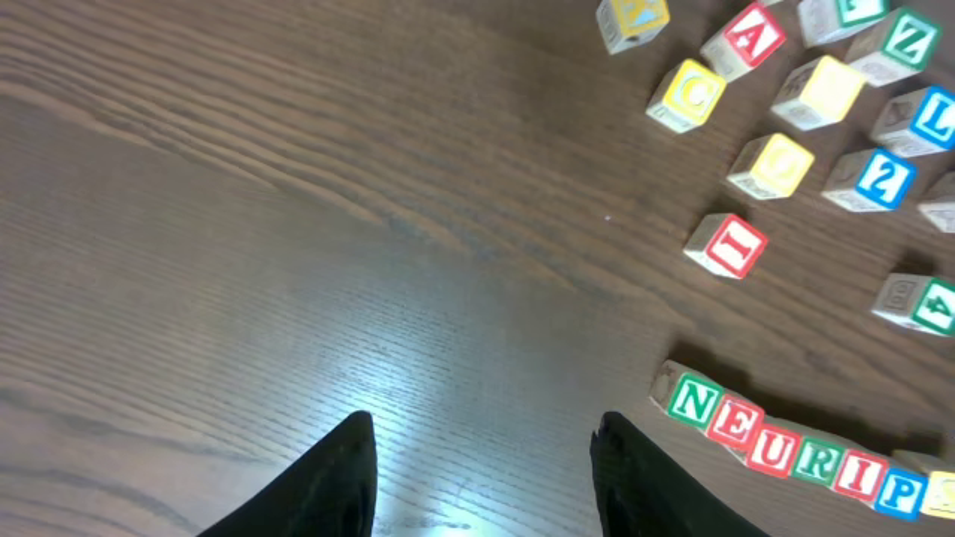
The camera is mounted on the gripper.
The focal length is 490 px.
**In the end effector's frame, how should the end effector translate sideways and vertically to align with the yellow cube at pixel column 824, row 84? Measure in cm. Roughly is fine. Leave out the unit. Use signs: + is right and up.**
21, 5

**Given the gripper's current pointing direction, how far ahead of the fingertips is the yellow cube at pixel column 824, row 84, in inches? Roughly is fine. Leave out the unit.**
9

